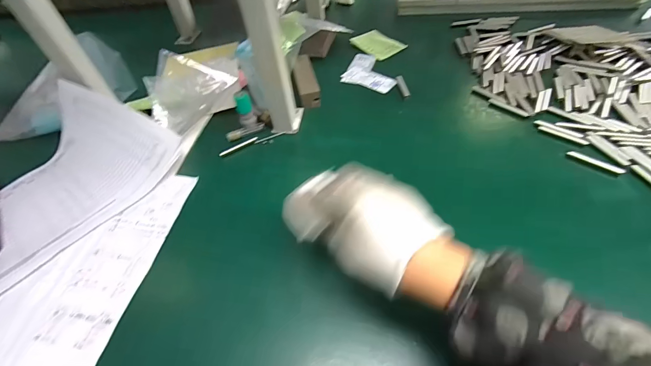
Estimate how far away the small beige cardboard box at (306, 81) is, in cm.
53.6
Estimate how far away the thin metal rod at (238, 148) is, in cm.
46.7
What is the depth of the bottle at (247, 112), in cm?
47.5
